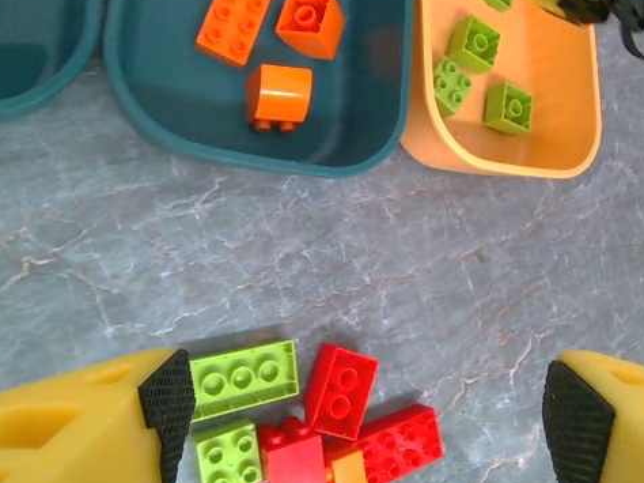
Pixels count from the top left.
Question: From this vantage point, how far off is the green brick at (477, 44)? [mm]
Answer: 420 mm.

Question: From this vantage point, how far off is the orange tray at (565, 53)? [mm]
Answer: 430 mm.

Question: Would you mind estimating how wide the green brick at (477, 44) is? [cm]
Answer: 4 cm.

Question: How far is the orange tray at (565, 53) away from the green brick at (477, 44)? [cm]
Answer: 7 cm.

